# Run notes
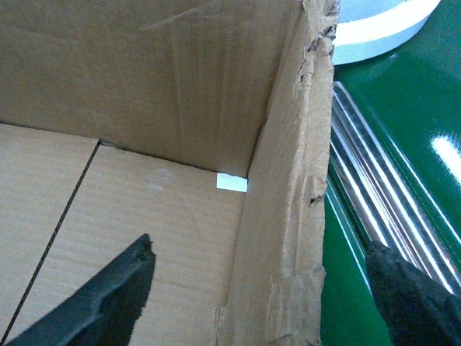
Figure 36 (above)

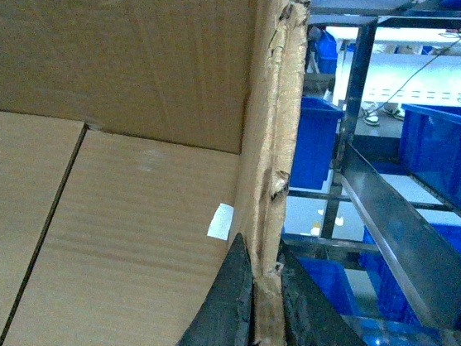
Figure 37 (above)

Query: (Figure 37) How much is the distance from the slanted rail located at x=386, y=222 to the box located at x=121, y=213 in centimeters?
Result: around 49.2 cm
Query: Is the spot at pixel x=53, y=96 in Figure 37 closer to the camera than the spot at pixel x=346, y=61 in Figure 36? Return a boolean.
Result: true
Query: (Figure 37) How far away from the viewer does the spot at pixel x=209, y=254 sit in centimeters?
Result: around 26.2 cm
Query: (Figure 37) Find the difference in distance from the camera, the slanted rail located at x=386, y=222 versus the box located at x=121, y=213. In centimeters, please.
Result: around 32.0 cm
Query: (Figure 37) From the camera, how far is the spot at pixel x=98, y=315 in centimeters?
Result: around 23.9 cm
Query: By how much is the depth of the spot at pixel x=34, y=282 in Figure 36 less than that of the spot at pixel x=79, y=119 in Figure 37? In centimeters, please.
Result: 5.9 cm
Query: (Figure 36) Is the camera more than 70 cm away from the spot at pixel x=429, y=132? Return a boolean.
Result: false
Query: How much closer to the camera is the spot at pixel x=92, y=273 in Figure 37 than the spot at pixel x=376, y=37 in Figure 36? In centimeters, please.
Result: 14.0 cm
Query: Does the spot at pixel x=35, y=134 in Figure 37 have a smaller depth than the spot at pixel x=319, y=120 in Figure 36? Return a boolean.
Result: false
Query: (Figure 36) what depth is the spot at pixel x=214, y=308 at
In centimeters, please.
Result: around 24.5 cm
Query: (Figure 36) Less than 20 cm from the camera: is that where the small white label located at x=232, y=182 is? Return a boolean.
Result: false
